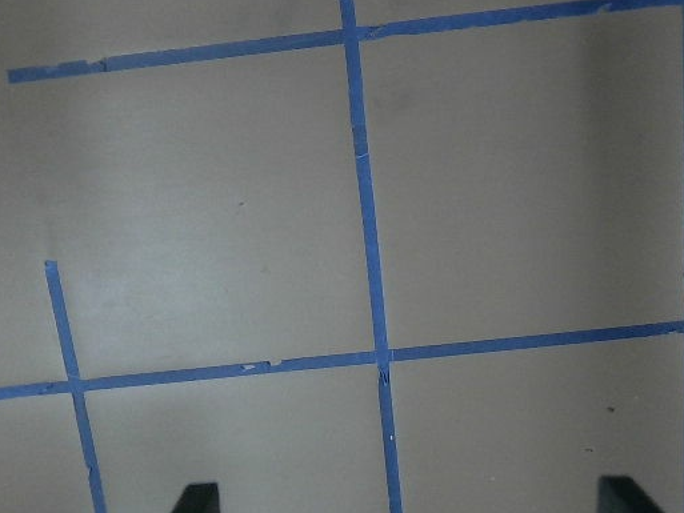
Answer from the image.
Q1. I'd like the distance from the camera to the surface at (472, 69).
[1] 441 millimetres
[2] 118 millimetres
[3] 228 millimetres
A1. [1] 441 millimetres

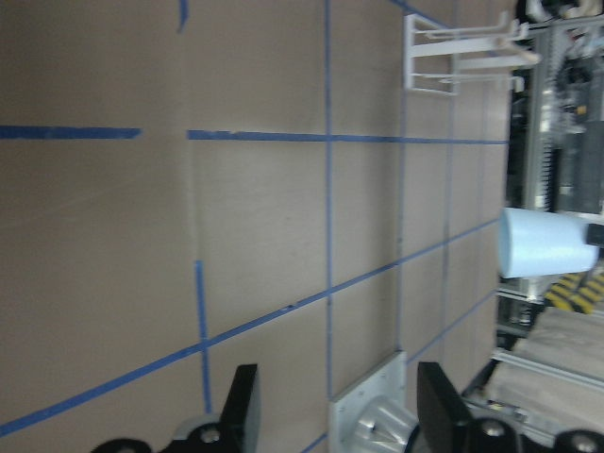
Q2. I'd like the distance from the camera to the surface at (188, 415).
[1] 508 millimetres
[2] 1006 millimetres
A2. [1] 508 millimetres

